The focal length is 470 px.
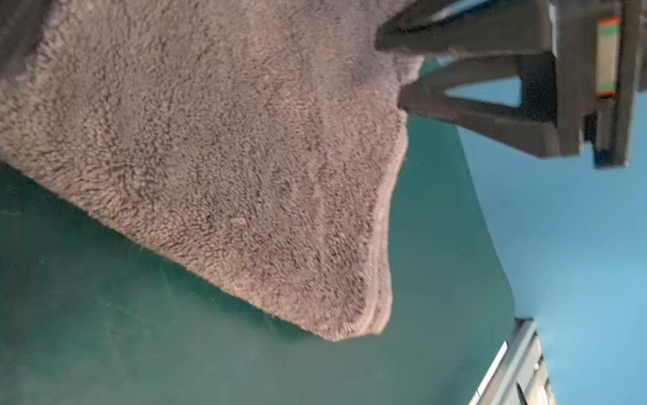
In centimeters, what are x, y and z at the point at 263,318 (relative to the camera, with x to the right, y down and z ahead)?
(-2.9, 5.4, 23.2)

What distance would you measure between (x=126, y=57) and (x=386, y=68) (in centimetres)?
15.8

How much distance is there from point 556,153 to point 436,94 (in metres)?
0.06

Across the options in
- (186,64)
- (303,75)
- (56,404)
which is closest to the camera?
(56,404)

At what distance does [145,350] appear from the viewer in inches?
7.49

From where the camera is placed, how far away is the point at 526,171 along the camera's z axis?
1.394ft

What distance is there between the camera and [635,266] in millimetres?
409

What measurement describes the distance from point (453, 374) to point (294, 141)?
234 mm

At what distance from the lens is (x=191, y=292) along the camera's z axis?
207mm

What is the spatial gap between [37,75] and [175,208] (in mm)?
59

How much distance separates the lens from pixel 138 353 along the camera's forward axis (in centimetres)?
18.8

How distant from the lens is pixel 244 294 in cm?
21.7

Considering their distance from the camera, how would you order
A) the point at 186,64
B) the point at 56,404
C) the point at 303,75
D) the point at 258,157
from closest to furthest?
the point at 56,404 → the point at 186,64 → the point at 258,157 → the point at 303,75

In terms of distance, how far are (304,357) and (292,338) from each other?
0.53 inches

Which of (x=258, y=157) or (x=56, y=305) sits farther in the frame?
(x=258, y=157)

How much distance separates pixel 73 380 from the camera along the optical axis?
6.72 inches

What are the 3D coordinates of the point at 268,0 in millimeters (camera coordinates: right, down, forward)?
(-25, -86, 229)

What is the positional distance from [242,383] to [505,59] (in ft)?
0.58

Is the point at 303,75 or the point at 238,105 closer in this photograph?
the point at 238,105

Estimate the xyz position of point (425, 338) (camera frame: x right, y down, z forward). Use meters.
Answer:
(0.076, 0.095, 0.340)

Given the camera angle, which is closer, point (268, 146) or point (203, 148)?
point (203, 148)

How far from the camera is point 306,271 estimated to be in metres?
0.23

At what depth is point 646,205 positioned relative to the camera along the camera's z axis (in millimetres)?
385
